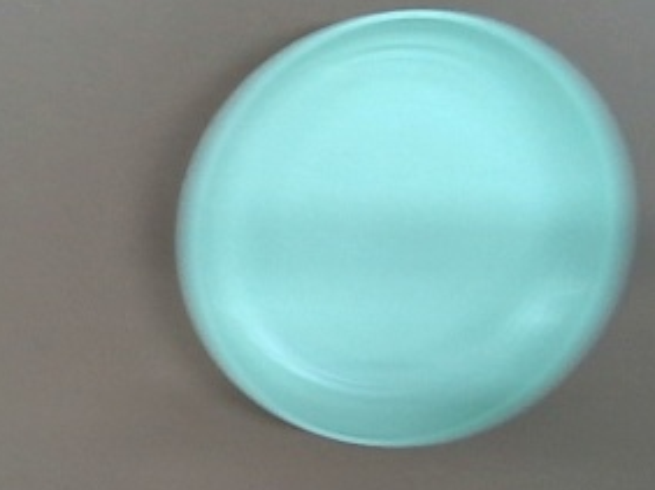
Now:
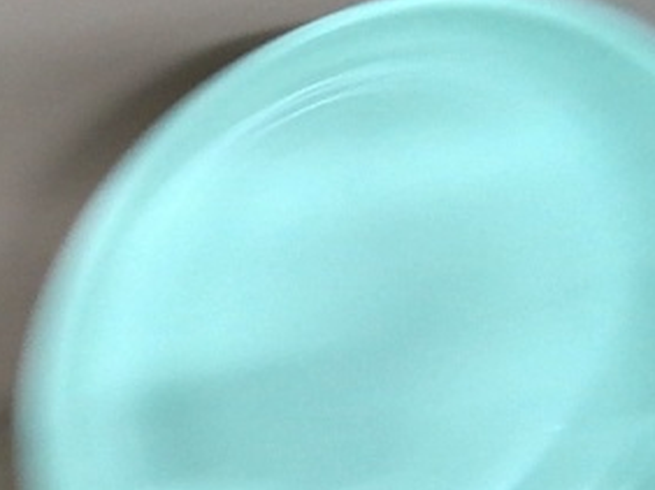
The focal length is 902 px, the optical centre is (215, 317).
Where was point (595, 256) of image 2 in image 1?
[527, 190]
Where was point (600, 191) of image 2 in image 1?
[533, 150]
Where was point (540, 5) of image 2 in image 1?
[499, 31]
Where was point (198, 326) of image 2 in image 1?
[286, 178]
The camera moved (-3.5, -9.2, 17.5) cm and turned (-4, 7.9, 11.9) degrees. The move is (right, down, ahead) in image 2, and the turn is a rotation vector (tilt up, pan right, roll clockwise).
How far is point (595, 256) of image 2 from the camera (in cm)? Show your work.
Match in image 1: (527, 190)
Lens distortion: small
With the camera's turn undone = (527, 190) rotated by (4, -7.9, -11.9) degrees = (359, 83)
Parallax in x = 359 - 595 = -236 px
Pixels from centre = 359 - 215 = 144 px
Depth = (focal length * move right - pixels from centre * move ahead) / parallax = (902 * (-3.5) - 144 * 17.5) / (-236) = (-3157 - 2520) / (-236) = -5677 / (-236) = 24.1 cm
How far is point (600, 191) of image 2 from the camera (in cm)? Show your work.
Match in image 1: (533, 150)
Lens distortion: small
With the camera's turn undone = (533, 150) rotated by (4, -7.9, -11.9) degrees = (358, 43)
Parallax in x = 358 - 600 = -242 px
Pixels from centre = 358 - 215 = 143 px
Depth = (focal length * move right - pixels from centre * move ahead) / parallax = (902 * (-3.5) - 143 * 17.5) / (-242) = (-3157 - 2502.5) / (-242) = -5659.5 / (-242) = 23.4 cm
